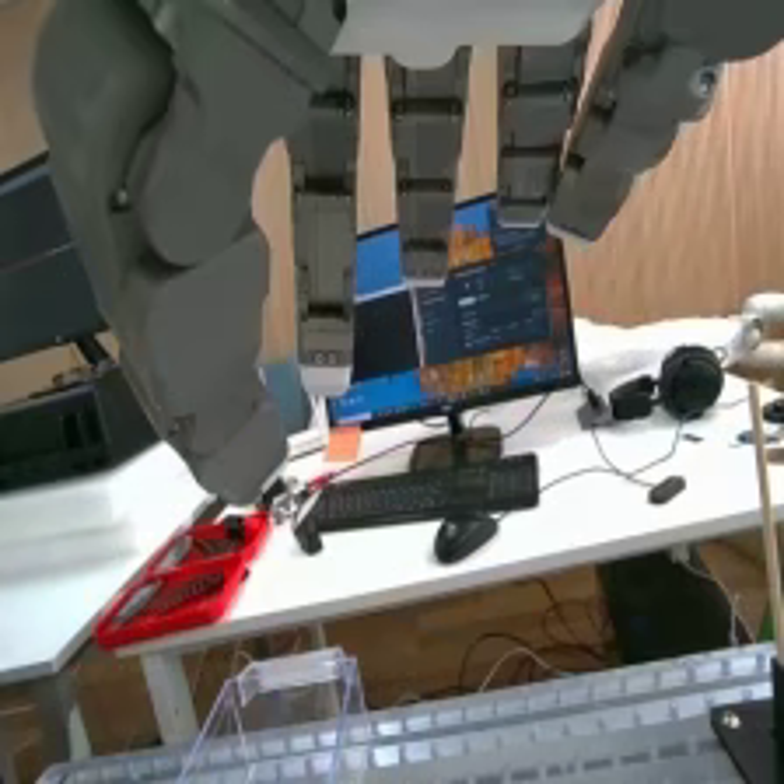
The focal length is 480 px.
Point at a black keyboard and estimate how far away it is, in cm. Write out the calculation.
Pixel: (509, 484)
Edges: (314, 507), (537, 480)
Size in the image = √((537 − 314)² + (507 − 480)²) = 225 px
Real size ≈ 42.4 cm
Distance from the camera = focal length × real size ÷ size in the image = 480 × 42.4 ÷ 225 = 90.5 cm
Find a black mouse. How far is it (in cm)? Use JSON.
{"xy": [460, 537], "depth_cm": 69.6}
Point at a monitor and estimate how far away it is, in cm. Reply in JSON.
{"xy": [47, 299], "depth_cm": 115.0}
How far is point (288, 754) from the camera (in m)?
0.379
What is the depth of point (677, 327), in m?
1.054
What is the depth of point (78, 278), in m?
1.100
